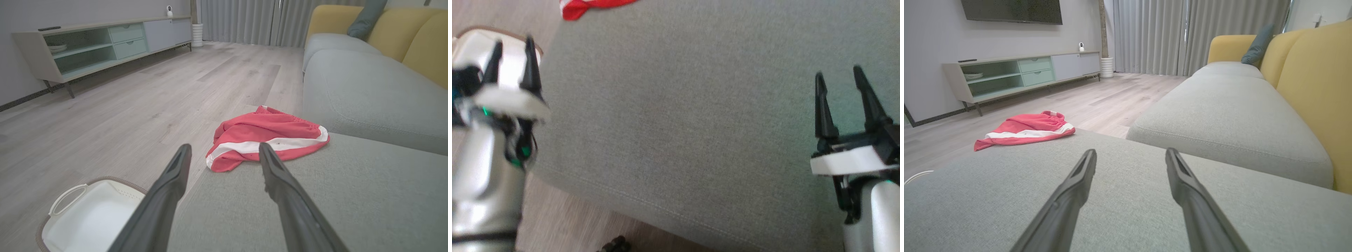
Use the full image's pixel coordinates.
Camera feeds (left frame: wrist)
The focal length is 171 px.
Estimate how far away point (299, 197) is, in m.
0.066
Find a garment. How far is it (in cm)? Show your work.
Location: (265, 136)
Opposite edges: (213, 143), (318, 124)
Apparent size = sqrt((318 - 213)^2 + (143 - 124)^2) = 107 px
Actual size: about 22.9 cm
Distance from the camera = focal length * actual size / apparent size = 171 * 22.9 / 107 = 36.6 cm
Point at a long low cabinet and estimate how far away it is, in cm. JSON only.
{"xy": [87, 45], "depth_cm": 152.1}
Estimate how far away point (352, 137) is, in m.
0.378
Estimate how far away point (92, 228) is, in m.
0.485
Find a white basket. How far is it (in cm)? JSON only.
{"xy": [91, 217], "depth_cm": 50.4}
